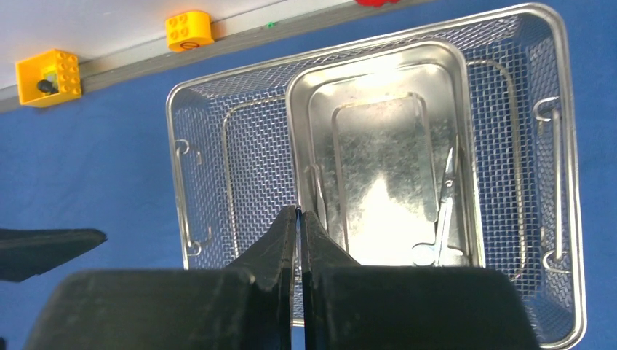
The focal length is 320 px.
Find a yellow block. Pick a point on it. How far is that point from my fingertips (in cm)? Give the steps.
Where the fingertips would meet: at (298, 217), depth ≈ 14.9 cm
Yellow block: at (187, 25), depth ≈ 38.0 cm
Forward = object depth − fingertip depth = 38.0 − 14.9 = 23.1 cm
Right of the fingertips ≈ -14.0 cm
Down from the fingertips ≈ -20.4 cm
Straight-line distance = √(forward² + right² + down²) = √(23.1² + (-14.0)² + (-20.4)²) = 33.8 cm
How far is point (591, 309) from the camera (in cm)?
26.8
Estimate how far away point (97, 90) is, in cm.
46.5
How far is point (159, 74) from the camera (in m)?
0.422
